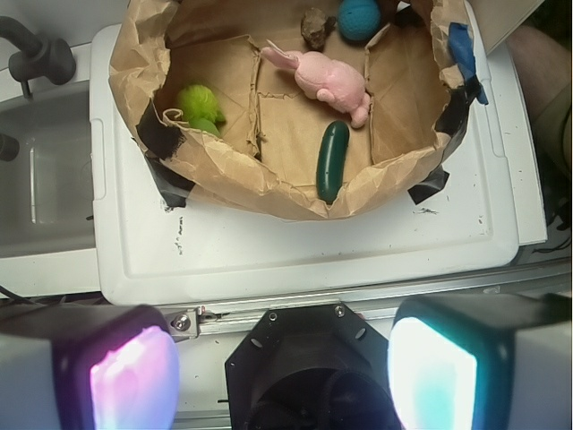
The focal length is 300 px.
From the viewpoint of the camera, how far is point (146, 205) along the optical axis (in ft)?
0.949

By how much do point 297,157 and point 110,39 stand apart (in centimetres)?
24.4

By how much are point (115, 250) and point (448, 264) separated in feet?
1.057

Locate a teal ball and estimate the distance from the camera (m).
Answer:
(358, 18), 0.263 m

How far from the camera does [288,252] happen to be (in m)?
0.280

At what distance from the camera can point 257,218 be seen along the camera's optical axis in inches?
11.16

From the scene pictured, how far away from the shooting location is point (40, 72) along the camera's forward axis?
29.3cm

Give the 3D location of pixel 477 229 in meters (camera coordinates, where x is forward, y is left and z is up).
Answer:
(0.276, -0.199, -0.010)

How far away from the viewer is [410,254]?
0.277m

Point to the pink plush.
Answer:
(329, 79)

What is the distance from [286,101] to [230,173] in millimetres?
155

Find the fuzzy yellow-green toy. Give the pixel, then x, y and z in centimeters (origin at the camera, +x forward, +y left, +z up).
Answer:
(199, 106), at (25.9, 6.5, 10.0)

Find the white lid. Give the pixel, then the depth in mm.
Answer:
(295, 247), 280 mm

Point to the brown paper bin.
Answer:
(268, 184)

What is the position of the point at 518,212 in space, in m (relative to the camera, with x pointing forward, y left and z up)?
(0.277, -0.246, 0.007)

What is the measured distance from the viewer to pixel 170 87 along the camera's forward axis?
0.290m

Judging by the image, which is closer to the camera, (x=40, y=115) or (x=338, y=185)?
(x=338, y=185)

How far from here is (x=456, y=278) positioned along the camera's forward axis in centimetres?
27.7

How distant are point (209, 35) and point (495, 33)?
0.287 m

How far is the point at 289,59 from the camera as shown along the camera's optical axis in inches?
9.73

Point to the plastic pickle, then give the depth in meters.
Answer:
[333,161], 0.263 meters
